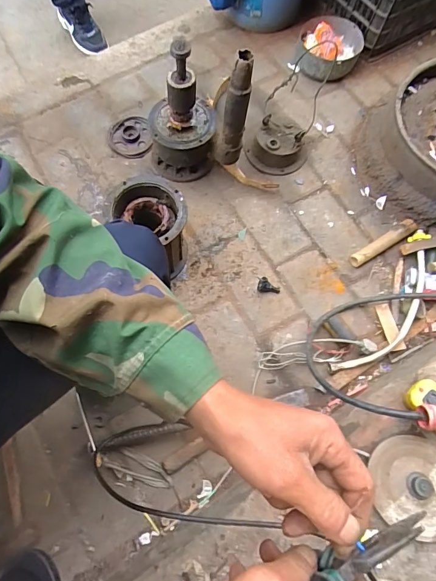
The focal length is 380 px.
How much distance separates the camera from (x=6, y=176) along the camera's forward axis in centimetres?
28.2

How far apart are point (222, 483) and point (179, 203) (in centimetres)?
56.4

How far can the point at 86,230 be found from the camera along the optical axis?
31.0cm

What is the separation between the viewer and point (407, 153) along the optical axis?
0.911 meters

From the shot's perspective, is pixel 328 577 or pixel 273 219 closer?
pixel 328 577

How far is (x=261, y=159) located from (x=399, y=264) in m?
0.430

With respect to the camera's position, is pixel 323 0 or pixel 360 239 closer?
pixel 360 239

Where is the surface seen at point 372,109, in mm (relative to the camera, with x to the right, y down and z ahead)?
(417, -498, 1080)

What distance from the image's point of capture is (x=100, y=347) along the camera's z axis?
301 mm

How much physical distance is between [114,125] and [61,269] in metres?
0.928

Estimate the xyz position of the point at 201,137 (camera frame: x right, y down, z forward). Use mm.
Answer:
(-43, -361, 893)

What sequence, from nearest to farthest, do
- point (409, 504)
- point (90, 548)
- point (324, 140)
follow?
point (409, 504) → point (90, 548) → point (324, 140)

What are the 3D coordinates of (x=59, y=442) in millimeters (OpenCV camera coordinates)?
(-332, 316, 774)

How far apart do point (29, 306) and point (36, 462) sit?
63.2 cm

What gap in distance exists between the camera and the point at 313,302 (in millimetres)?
914

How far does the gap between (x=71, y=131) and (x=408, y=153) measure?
0.884 meters

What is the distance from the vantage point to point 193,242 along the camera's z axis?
947mm

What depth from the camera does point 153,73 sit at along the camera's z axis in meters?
1.149

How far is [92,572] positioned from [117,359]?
647 mm

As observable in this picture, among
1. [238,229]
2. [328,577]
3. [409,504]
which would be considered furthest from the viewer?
[238,229]

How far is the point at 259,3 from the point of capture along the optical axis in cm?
114.1

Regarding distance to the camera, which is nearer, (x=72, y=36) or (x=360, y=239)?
(x=360, y=239)

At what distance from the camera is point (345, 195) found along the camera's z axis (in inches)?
40.53
